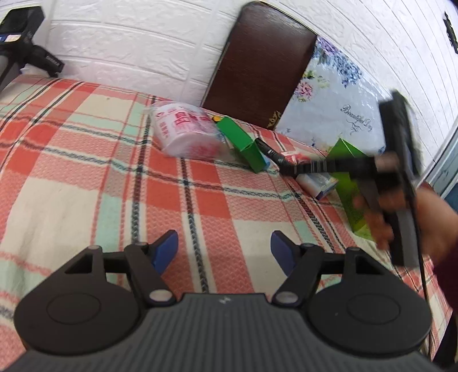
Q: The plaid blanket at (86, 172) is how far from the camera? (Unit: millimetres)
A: 167 mm or so.
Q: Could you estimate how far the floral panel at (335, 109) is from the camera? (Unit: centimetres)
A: Roughly 45.7 cm from the viewpoint.
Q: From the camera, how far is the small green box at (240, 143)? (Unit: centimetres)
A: Approximately 23.8 cm.
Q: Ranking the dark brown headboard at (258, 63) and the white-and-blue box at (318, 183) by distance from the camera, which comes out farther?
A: The dark brown headboard is the more distant one.
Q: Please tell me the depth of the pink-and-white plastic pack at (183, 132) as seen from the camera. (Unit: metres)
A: That's 0.229 m.
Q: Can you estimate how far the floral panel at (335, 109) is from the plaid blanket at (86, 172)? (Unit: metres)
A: Looks like 0.528 m.
